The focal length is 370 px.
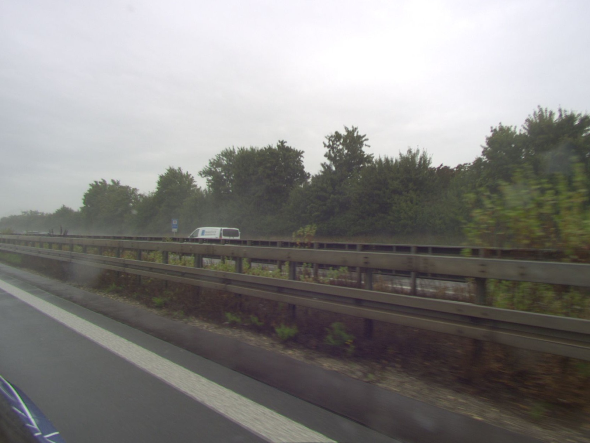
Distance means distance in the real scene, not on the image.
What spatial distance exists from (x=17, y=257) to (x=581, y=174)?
31226mm

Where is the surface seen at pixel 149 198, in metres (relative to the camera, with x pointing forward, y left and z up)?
(73.29, 28.32, 4.48)

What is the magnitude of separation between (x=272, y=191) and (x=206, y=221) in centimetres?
1391

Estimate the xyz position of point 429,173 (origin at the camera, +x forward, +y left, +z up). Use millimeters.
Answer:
(32589, -12103, 4213)

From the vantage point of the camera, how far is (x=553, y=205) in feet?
75.9

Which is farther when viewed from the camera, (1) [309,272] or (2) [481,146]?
(2) [481,146]

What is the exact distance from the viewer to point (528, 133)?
26.8 meters

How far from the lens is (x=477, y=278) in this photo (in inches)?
141

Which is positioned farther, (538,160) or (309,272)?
(538,160)

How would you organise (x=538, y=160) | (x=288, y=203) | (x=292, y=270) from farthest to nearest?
(x=288, y=203), (x=538, y=160), (x=292, y=270)

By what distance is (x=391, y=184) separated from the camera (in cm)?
3185

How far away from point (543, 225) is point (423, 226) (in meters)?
8.36

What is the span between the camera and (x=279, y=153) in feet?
145

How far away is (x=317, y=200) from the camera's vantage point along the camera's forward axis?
121 ft

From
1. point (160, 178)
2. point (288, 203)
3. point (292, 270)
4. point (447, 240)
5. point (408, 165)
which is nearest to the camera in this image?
point (292, 270)

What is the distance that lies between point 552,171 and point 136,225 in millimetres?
61230

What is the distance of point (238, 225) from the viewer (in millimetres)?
44850

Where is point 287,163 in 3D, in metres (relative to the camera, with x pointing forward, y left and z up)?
(43.29, 0.80, 6.65)

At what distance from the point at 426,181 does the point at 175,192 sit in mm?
40587

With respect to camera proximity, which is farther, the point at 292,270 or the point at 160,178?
the point at 160,178

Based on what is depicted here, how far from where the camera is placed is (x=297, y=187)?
43641 mm

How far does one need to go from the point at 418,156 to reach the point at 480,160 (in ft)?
21.1

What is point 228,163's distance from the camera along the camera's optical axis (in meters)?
49.4
